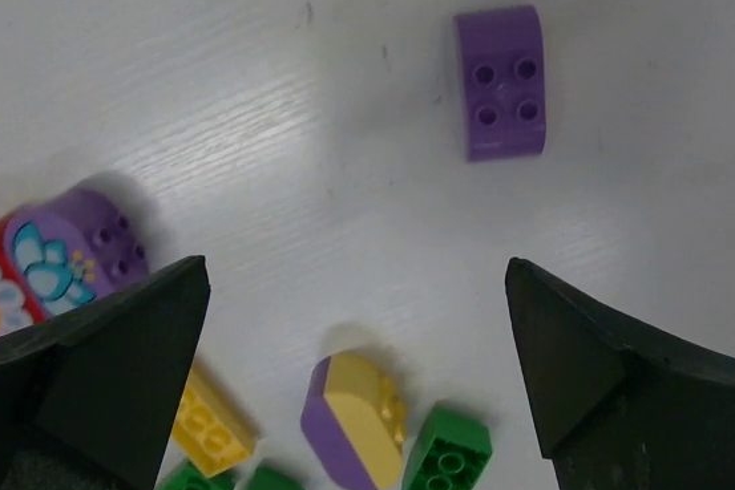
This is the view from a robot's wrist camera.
Q: Poking the purple brick at column 501, row 47 so it moves toward the image's vertical centre line: left or right side?
A: right
Q: Would denying that the purple brick at column 501, row 47 is to the right of the yellow brick at column 214, row 438 be a mistake?
A: yes
Q: With image rows numbered from the top starting at zero, is the row number of the yellow brick at column 214, row 438 larger than that of the purple brick at column 501, row 47?
A: yes
Q: If a printed copy of the photo were rotated by 180 degrees once, where would the yellow brick at column 214, row 438 be, right or left?
A: right
